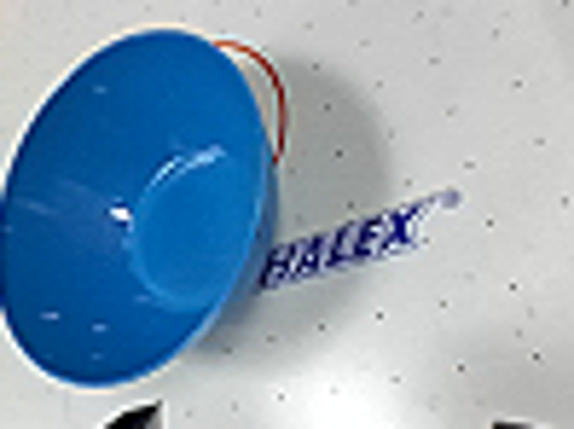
How far does point (66, 304) lie from the point of view of this shot? 26.2 centimetres.
how far between point (466, 426) and point (501, 142) 10.7 centimetres.
I want the one farther from the camera, point (26, 420) or point (333, 205). Point (26, 420).
Need depth of point (466, 426) from the camera. 19.3 centimetres.
For this image, determine the depth of point (402, 43). 23.9 centimetres.
What's the depth of point (501, 142) in this frame? 21.0 centimetres.
